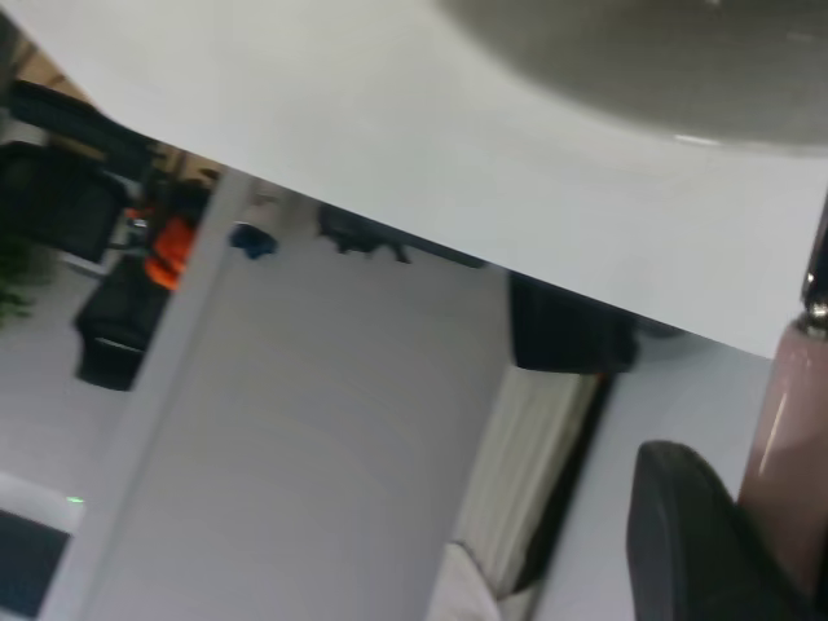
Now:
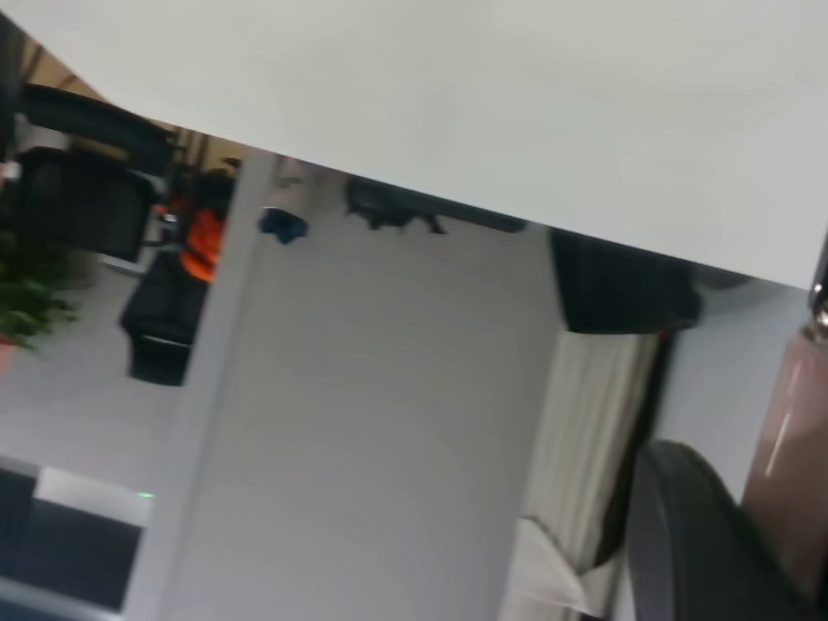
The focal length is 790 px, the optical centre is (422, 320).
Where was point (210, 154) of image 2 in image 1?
[188, 164]
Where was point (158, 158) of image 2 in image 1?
[135, 162]
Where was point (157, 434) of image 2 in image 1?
[98, 439]
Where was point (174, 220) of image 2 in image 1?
[143, 225]
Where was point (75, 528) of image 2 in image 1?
[3, 528]
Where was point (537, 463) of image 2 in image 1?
[475, 494]
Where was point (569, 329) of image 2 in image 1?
[517, 364]
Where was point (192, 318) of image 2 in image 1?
[149, 325]
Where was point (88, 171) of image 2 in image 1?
[62, 168]
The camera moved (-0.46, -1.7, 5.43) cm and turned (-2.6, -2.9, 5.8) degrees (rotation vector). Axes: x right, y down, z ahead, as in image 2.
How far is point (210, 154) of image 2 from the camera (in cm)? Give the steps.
Same point in image 1: (188, 164)
Lens distortion: small
Corrected for the turn = (188, 164) rotated by (2.6, 2.9, -5.8) degrees = (213, 151)
Parallax in x = 213 − 210 = 3 px, too small to triangulate
Estimated depth ≈ 358.5 cm
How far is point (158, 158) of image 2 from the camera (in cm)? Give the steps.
Same point in image 1: (135, 162)
Lens distortion: small
Corrected for the turn = (135, 162) rotated by (2.6, 2.9, -5.8) degrees = (161, 155)
Parallax in x = 161 − 158 = 3 px, too small to triangulate
Estimated depth ≈ 308.5 cm
